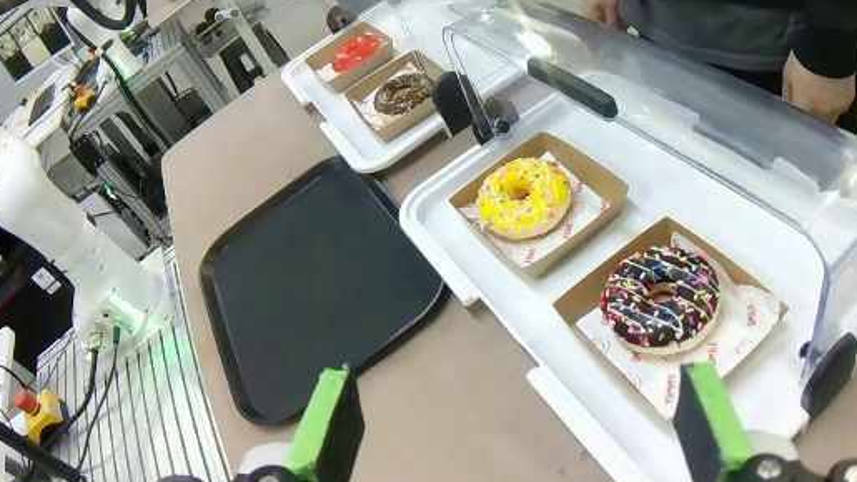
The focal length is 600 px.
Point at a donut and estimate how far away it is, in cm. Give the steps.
Location: (658, 304)
Edge pixels: (601, 300), (719, 300)
Apparent span = 719 - 601 = 118 px
True span: about 9.2 cm
Depth = focal length * true span / apparent span = 600 * 9.2 / 118 = 46.8 cm
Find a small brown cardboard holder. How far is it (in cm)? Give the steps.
Location: (596, 205)
Edge pixels: (489, 243), (589, 159)
Apparent span = sqrt((589 - 489)^2 + (243 - 159)^2) = 131 px
True span: about 13.0 cm
Depth = focal length * true span / apparent span = 600 * 13.0 / 131 = 59.5 cm
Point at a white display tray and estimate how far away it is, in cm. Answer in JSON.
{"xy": [629, 439], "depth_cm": 40.8}
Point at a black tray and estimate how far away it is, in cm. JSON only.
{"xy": [315, 281], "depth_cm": 65.6}
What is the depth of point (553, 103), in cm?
68.7
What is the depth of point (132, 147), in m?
2.414
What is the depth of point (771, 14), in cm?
64.6
